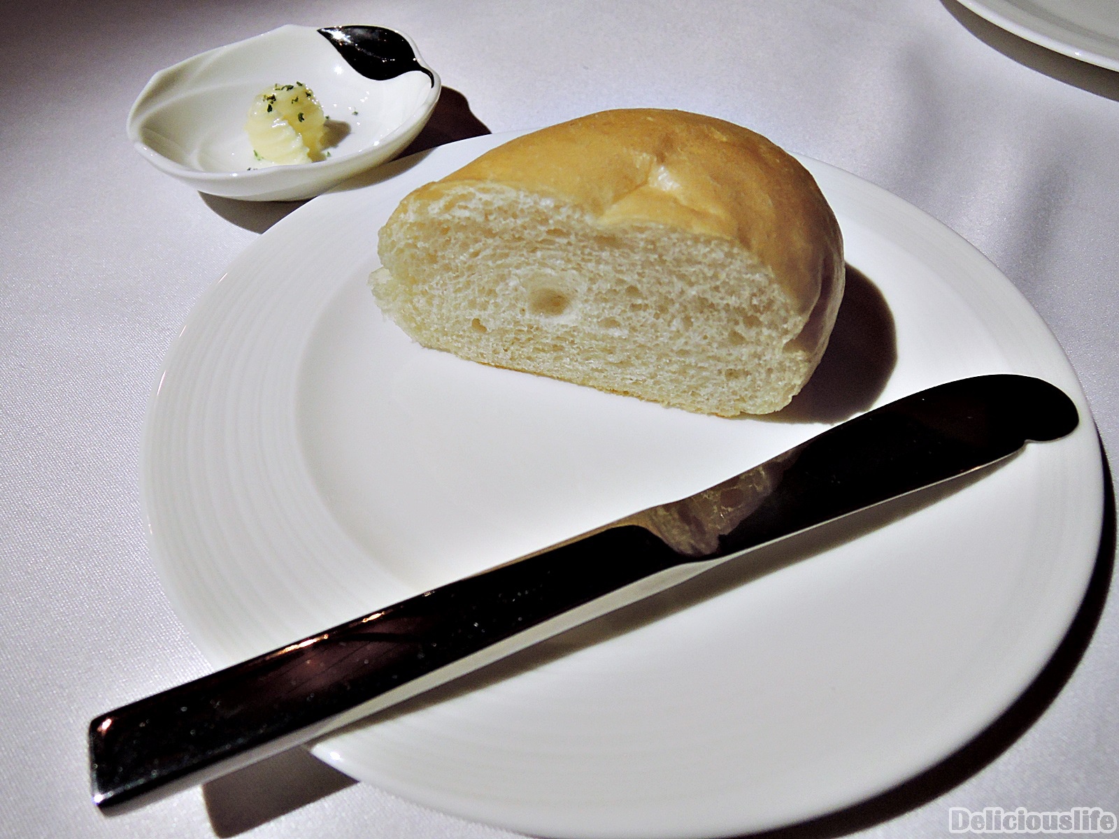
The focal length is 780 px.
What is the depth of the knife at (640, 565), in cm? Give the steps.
Opposite edges: (93, 770), (1063, 391)
True span parallel to the image plane ~ 17.1 cm
Apparent span = sqrt((1063 - 93)**2 + (770 - 391)**2) = 1041 px
Depth = focal length * true span / apparent span = 780 * 17.1 / 1041 = 12.8 cm
